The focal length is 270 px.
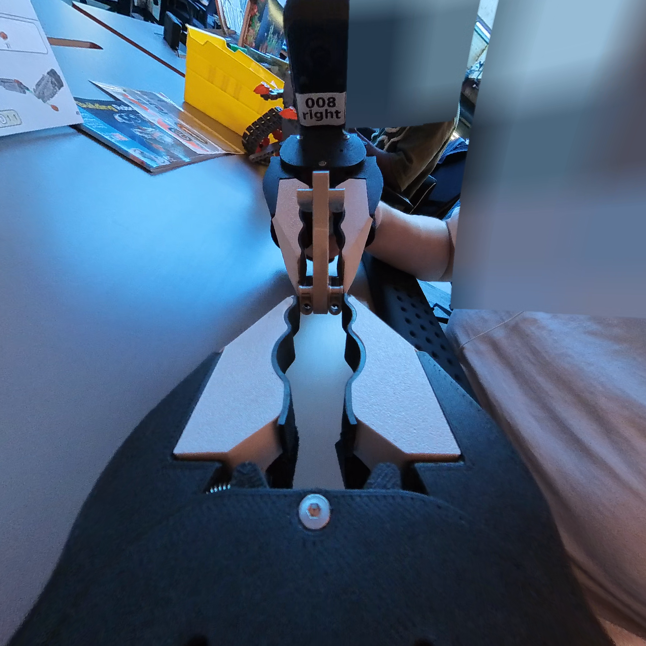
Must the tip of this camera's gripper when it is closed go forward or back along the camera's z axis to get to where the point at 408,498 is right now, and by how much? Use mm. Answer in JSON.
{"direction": "back", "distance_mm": 101}

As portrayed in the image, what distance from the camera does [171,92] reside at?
50.0cm

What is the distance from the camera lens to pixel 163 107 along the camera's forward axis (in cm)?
42.5

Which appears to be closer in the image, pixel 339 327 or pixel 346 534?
pixel 346 534

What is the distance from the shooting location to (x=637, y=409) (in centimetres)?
18.8

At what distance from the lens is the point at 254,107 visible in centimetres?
50.3

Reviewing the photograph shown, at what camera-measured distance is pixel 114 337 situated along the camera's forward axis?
158 millimetres

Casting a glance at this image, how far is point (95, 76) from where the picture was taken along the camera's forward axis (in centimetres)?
37.9

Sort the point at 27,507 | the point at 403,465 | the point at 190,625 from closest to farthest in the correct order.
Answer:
1. the point at 190,625
2. the point at 403,465
3. the point at 27,507

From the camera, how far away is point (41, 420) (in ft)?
0.389

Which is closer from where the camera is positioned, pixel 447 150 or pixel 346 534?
pixel 346 534

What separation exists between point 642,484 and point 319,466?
0.213 metres

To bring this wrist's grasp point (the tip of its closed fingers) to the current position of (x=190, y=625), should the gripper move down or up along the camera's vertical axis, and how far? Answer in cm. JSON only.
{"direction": "down", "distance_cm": 5.7}

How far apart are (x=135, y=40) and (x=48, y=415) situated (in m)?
0.937

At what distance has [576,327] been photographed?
23.1 centimetres

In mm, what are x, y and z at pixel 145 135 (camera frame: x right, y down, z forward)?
(-219, -232, 335)

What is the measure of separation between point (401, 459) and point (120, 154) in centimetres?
38.1

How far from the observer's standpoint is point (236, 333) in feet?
0.675

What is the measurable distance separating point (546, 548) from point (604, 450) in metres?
0.225

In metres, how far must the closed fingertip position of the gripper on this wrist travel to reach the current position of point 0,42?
0.319

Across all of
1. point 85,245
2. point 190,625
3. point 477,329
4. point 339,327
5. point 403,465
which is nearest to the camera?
point 190,625

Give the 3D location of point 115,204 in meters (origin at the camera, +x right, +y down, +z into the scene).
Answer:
(-0.177, -0.101, 0.231)

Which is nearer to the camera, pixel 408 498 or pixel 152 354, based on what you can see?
pixel 408 498

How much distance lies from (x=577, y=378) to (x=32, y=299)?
37.5 cm

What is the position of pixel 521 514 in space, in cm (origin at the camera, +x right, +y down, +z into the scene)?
(3.9, 3.7, 5.3)

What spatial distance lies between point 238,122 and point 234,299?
18.93 inches

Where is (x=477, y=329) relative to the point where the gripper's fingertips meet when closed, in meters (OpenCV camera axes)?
(0.175, 0.022, 0.153)
